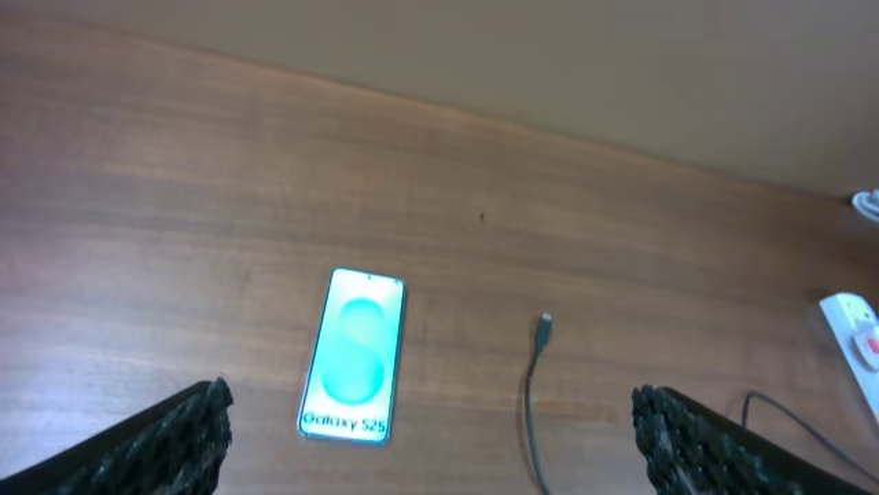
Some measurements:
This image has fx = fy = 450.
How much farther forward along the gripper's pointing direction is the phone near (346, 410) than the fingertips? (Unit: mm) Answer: 186 mm
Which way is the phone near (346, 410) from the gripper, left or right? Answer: left
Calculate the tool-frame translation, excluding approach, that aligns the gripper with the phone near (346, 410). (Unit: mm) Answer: 73 mm to the left / 195 mm down
